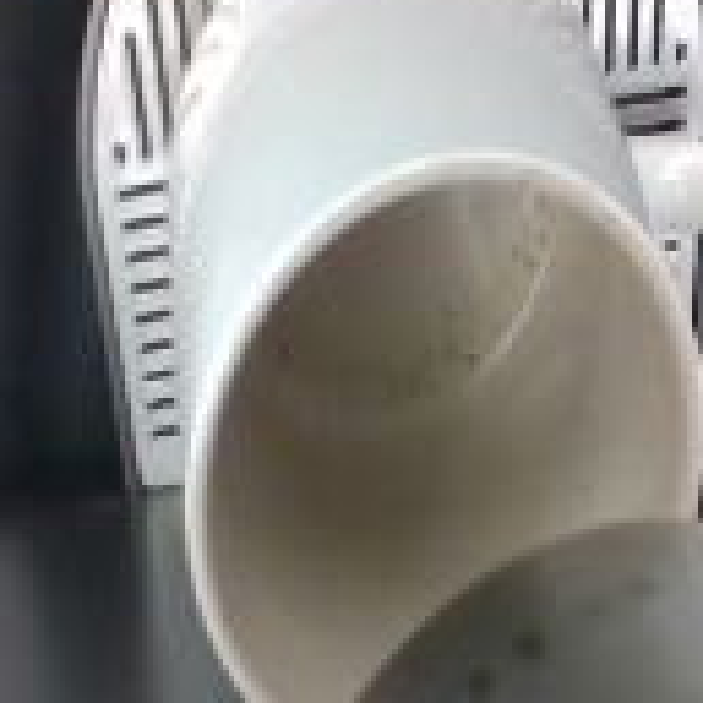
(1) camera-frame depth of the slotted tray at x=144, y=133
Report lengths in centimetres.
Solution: 30.6cm
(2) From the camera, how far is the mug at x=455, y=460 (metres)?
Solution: 0.318m
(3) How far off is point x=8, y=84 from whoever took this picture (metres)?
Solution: 0.323m
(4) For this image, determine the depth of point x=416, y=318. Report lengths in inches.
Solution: 12.8in
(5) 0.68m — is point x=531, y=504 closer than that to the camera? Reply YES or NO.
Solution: YES
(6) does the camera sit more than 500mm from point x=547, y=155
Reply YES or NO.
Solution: NO
